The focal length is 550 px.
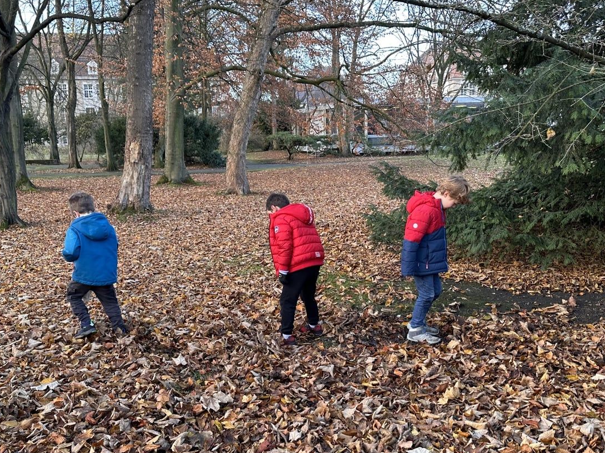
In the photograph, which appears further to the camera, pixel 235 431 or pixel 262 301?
pixel 262 301

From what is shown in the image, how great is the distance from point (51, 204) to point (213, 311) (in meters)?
10.5

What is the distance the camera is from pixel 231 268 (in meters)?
7.76

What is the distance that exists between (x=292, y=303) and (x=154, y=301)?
213 centimetres

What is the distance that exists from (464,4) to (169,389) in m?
3.76

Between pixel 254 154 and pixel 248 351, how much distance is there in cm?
2832

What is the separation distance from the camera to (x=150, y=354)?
4.82 m

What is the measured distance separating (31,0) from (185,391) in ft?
77.8

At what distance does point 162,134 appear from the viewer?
24.4 m

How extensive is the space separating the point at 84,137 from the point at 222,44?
18290mm

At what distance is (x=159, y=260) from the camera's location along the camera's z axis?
8.29m

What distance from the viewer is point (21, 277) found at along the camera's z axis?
296 inches

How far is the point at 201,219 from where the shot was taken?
1181 centimetres

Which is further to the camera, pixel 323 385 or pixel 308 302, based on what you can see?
pixel 308 302

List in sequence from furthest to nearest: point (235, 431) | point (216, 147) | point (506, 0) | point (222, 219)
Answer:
point (216, 147) > point (222, 219) > point (506, 0) > point (235, 431)

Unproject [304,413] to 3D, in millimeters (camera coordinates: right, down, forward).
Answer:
(18, 1352, 3908)

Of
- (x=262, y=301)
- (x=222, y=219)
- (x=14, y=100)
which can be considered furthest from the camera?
(x=14, y=100)

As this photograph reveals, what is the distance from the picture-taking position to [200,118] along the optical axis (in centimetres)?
2668

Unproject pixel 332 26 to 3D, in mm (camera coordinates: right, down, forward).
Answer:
(555, -3691, 10610)

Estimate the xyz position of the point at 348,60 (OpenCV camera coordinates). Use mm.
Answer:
(1307, -4752, 16377)

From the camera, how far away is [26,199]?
15.6 meters

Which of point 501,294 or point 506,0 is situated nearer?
point 506,0

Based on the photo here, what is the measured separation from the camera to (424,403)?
3999mm
